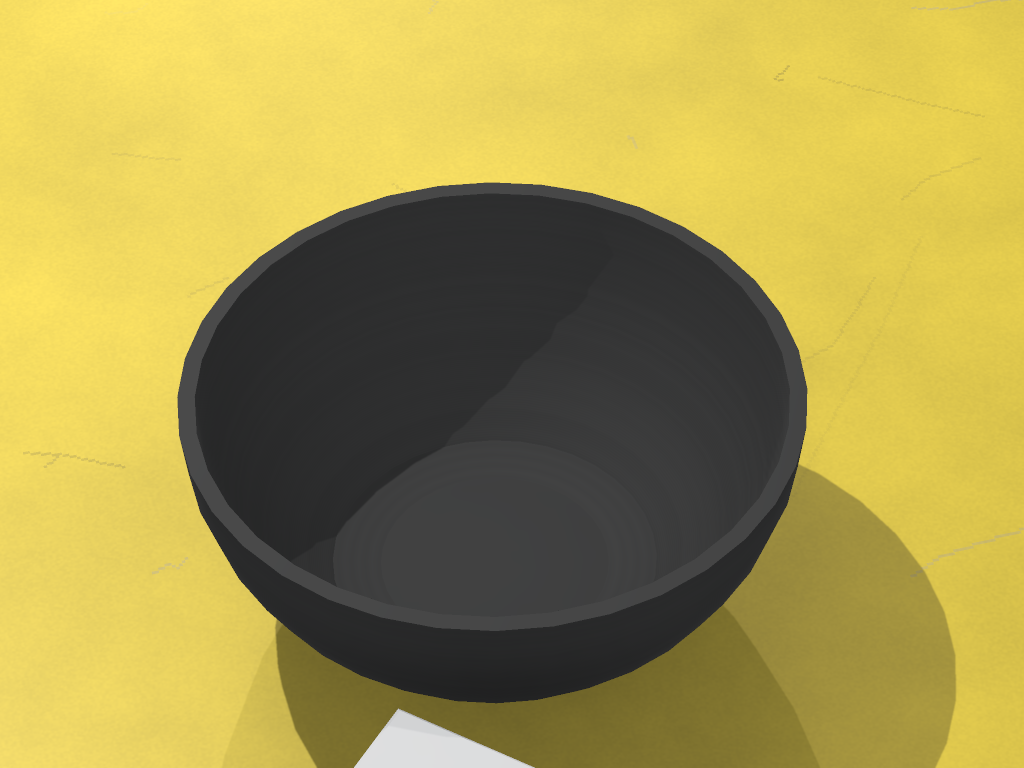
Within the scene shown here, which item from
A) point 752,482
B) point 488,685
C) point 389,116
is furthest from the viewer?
point 389,116

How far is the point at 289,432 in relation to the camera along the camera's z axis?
644mm

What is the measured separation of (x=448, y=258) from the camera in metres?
0.654

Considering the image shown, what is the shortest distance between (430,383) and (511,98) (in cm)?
9.9

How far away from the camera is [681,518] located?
25.20 inches

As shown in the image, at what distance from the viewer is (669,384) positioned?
2.130ft

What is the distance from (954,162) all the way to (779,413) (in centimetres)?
12.3

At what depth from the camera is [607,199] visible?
64.5cm

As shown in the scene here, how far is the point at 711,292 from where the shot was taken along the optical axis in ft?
2.090

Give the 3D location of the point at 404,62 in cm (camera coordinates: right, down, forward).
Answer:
(-2.3, -6.7, 74.5)

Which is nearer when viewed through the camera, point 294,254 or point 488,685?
point 488,685

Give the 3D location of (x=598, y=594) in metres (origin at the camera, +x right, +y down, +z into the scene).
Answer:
(0.015, 0.038, 0.634)

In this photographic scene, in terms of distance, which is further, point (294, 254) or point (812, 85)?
point (812, 85)

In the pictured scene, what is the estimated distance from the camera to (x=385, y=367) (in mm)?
656

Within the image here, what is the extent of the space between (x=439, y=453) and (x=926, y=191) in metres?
0.124

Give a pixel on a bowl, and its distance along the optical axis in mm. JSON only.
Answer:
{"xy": [492, 436], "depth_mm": 660}

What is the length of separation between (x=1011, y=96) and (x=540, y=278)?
0.438 feet

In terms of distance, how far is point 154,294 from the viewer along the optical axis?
0.696 metres
